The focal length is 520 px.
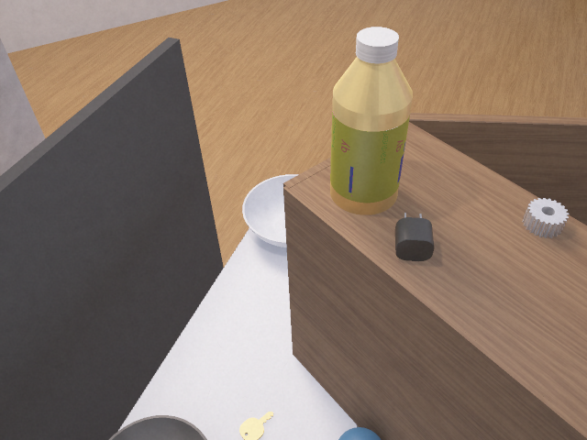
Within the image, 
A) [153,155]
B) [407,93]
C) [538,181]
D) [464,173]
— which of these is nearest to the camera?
[407,93]

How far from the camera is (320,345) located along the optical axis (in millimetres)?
605

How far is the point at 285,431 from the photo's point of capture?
0.63 meters

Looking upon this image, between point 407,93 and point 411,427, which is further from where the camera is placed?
point 411,427

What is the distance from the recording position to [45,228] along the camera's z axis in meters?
0.65

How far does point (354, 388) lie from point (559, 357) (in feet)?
0.88

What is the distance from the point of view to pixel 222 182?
1.98m

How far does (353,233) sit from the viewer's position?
0.45m

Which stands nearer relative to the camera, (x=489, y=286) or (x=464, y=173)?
(x=489, y=286)

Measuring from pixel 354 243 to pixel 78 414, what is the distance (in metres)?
0.62

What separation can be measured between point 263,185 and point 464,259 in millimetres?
506

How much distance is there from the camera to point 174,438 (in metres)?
0.62

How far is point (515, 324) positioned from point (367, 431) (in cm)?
26.7

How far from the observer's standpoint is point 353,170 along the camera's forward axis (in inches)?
16.89

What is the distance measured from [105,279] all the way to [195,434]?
301mm

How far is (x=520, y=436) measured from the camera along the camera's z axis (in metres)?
0.38

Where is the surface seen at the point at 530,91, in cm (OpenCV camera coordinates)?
(106.8, -58.0, 236.1)

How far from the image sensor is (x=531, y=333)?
1.225 ft

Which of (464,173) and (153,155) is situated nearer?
(464,173)

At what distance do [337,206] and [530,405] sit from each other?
217mm

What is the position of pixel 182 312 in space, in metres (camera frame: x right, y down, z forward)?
(-0.228, 0.188, 1.071)

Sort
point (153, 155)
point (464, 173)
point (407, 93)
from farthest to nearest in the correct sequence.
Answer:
point (153, 155)
point (464, 173)
point (407, 93)

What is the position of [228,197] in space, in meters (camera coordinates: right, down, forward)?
(-0.237, -0.082, 1.923)
